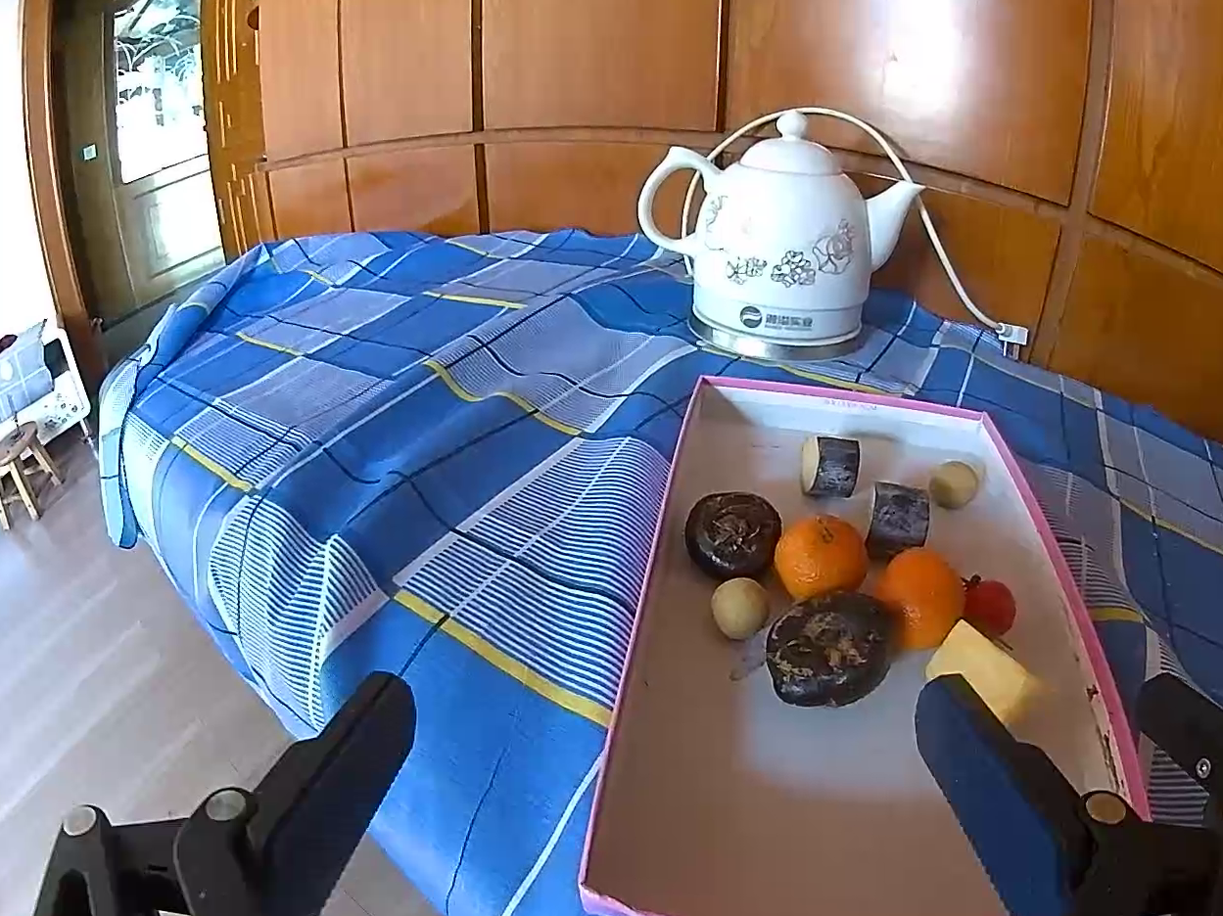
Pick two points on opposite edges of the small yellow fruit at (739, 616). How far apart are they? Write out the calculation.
True span ≈ 2.4 cm
Opposite edges: (739, 577), (739, 639)
Span in the image = 639 − 577 = 62 px
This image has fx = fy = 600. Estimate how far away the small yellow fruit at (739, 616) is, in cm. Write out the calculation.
Depth = focal length × true span ÷ span in the image = 600 × 2.4 ÷ 62 = 23.2 cm
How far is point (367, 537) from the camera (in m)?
0.26
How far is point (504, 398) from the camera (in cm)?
38.1
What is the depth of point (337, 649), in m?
0.23
